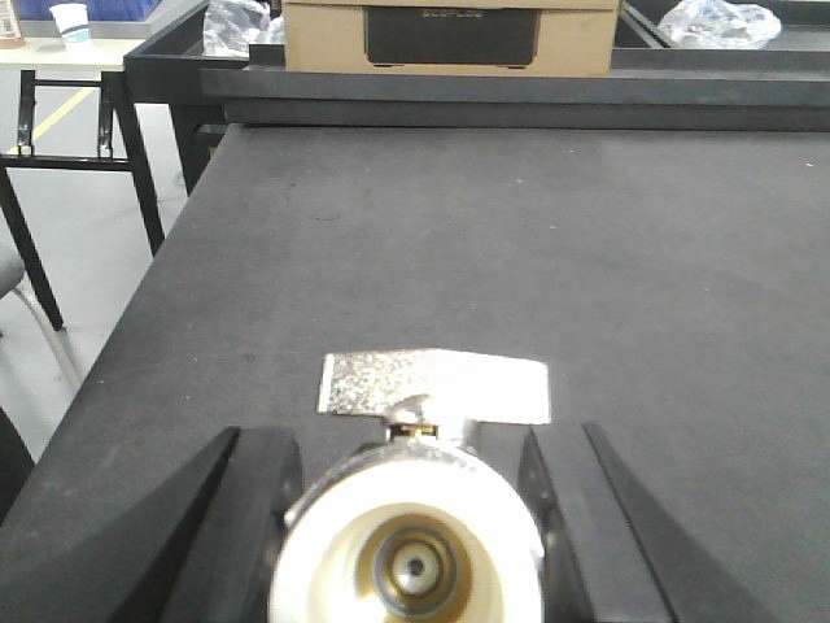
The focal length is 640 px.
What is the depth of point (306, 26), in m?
0.935
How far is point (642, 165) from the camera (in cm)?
86.1
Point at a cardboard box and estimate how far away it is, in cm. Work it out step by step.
Pixel: (494, 38)
Edge pixels: (287, 38), (612, 38)
Size in pixels = 612 - 287 = 325 px
Physical size ≈ 47.4 cm
Distance from the camera = focal length · physical size / size in pixels = 640 · 47.4 / 325 = 93.3 cm
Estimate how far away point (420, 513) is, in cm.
9.6
